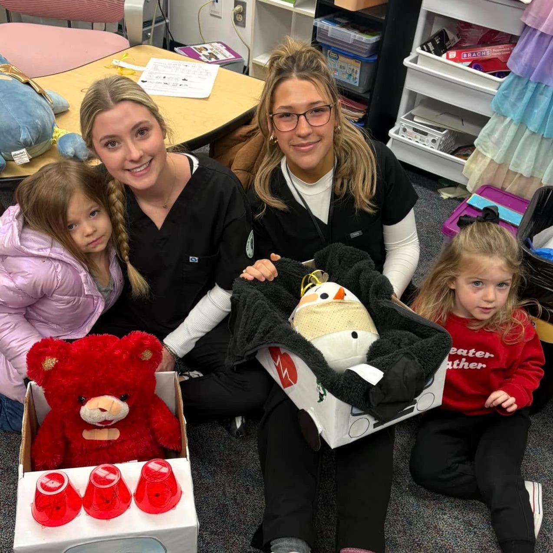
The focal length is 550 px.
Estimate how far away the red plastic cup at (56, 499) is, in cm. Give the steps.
Edges: (56, 471), (56, 527)
Real size ~ 8.9 cm
Size in the image = 527 - 471 = 56 px
Depth = focal length * real size / size in the image = 550 * 8.9 / 56 = 87.4 cm
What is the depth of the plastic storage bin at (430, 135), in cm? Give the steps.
Edges: (399, 121), (454, 145)
Real size ~ 24.4 cm
Size in the image = sqrt((454 - 399)**2 + (145 - 121)**2) = 60 px
Depth = focal length * real size / size in the image = 550 * 24.4 / 60 = 223.7 cm
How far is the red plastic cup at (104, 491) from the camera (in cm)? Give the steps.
Edges: (107, 464), (107, 519)
Real size ~ 9.0 cm
Size in the image = 519 - 464 = 55 px
Depth = focal length * real size / size in the image = 550 * 9.0 / 55 = 90.0 cm
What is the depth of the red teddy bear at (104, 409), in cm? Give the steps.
Edges: (31, 446), (182, 446)
Real size ~ 29.1 cm
Size in the image = 182 - 31 = 151 px
Depth = focal length * real size / size in the image = 550 * 29.1 / 151 = 106.0 cm
